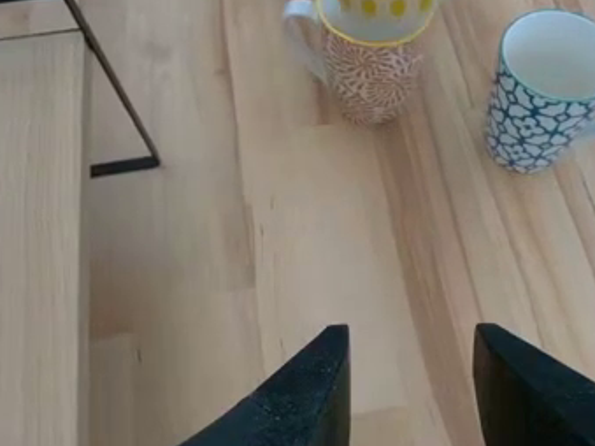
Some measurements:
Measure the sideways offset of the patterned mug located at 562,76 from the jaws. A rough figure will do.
right 13 cm
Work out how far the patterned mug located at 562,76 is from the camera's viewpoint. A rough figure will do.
approximately 42 cm
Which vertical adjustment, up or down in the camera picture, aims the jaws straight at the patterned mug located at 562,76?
up
